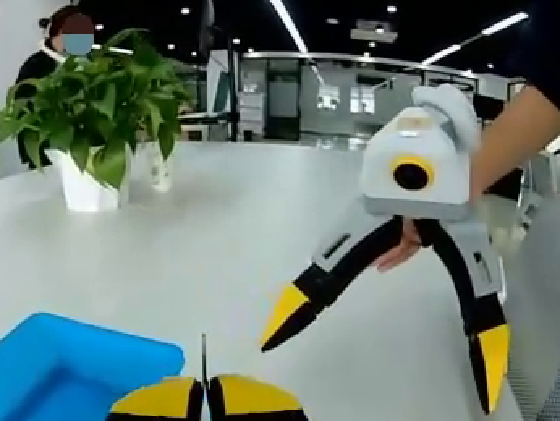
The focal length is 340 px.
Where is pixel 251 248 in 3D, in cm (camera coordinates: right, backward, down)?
(-3.9, -47.1, 5.2)

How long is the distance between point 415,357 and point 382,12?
5390 millimetres

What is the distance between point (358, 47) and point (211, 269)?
5889mm

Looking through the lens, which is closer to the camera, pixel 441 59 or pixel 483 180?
pixel 483 180

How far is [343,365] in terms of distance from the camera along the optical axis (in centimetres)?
25.7

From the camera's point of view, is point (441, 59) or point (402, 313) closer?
point (402, 313)

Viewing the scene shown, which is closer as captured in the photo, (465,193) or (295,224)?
(465,193)

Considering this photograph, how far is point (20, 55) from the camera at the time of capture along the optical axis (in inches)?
86.86

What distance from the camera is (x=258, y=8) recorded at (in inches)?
176.47

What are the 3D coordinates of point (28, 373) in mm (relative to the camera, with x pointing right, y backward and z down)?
(-170, -171, 117)

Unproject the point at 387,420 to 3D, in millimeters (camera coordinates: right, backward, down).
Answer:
(84, -200, 143)

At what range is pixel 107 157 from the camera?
19.46 inches

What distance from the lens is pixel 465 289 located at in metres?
0.19

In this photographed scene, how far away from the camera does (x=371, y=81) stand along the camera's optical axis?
538.7cm

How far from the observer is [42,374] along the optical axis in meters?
0.18

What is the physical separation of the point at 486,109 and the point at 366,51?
2.24 metres

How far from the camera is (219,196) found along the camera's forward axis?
0.72m

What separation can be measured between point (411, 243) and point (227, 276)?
216mm

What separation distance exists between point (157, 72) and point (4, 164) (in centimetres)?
253.1

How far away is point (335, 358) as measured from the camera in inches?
10.40

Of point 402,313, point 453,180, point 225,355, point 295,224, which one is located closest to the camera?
point 453,180

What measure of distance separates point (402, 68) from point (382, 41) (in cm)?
56.1

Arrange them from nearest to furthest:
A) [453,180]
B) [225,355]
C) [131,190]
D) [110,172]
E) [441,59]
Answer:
[453,180], [225,355], [110,172], [131,190], [441,59]
